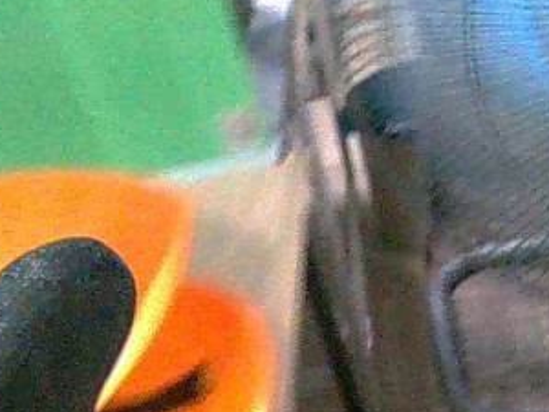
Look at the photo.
As for the spot at (48, 11) and the dark utensil located at (145, 400), the farther away is the spot at (48, 11).
From the camera's viewpoint, the closer of the spot at (504, 48) and the spot at (246, 376) is the spot at (246, 376).
From where the picture was taken, the spot at (264, 389) is about 25.0 cm away.
Looking at the spot at (21, 343) and the spot at (139, 396), the camera sits closer to the spot at (21, 343).
In this image, the depth of the spot at (357, 33) is roughly 46.8 cm.
